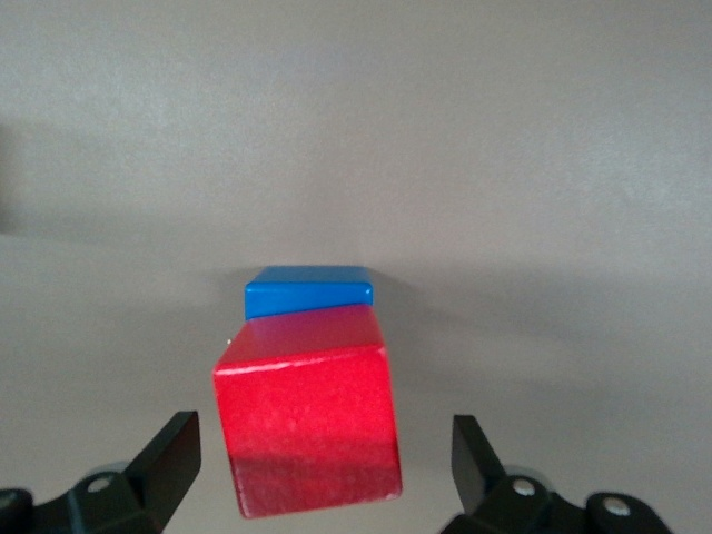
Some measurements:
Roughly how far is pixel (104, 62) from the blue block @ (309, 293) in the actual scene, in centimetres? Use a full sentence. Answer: Pixel (104, 62) and the blue block @ (309, 293) are 14.7 cm apart.
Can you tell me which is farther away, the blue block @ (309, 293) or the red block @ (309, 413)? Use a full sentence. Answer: Seen from the camera, of the blue block @ (309, 293) and the red block @ (309, 413) the further one is the blue block.
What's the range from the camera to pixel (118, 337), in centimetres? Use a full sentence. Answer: From the lens, pixel (118, 337) is about 21.7 cm away.
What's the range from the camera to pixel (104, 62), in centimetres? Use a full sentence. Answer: The camera sees pixel (104, 62) at a depth of 19.7 cm.
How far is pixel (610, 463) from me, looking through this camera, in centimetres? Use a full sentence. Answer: Along the camera's viewing axis, pixel (610, 463) is 23.3 cm out.
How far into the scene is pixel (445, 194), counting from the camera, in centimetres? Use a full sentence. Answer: The camera is separated from pixel (445, 194) by 21.0 cm.
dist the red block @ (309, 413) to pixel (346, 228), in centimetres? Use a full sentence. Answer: The actual distance between the red block @ (309, 413) and pixel (346, 228) is close to 11.0 cm.
